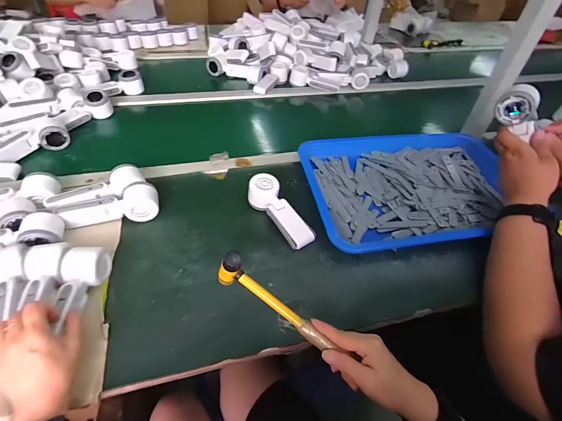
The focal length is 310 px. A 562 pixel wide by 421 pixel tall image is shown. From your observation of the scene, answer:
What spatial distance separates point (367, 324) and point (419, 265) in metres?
0.16

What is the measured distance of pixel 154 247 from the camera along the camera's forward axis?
54.0cm

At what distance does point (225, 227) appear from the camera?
0.57 m

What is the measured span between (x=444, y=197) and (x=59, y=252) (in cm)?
70.8

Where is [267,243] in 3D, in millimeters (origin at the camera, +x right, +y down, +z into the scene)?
(-25, 61, 563)

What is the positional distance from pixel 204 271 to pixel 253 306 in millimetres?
104

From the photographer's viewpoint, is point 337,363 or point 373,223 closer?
point 337,363

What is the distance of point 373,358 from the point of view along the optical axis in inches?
14.10

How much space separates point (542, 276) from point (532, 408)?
189 millimetres

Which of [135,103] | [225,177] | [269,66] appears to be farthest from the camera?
[269,66]

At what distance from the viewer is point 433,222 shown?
0.59 meters

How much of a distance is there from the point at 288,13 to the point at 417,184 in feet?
3.24

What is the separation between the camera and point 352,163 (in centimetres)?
73.0

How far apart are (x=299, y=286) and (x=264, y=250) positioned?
94mm

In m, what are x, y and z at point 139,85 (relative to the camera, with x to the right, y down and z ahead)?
(-0.423, -0.373, 0.915)

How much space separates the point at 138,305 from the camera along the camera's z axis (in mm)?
466

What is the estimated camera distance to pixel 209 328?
17.93 inches

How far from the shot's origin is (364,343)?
1.208ft

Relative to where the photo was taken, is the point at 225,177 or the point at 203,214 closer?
the point at 203,214

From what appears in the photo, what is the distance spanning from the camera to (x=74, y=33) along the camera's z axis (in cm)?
111.9

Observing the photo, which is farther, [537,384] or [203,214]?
[203,214]

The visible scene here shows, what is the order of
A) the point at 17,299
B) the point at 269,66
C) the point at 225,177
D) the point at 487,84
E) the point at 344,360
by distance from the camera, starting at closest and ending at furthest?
1. the point at 344,360
2. the point at 17,299
3. the point at 225,177
4. the point at 487,84
5. the point at 269,66

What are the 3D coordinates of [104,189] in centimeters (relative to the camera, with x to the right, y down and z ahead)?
(-33.5, -4.0, 58.2)
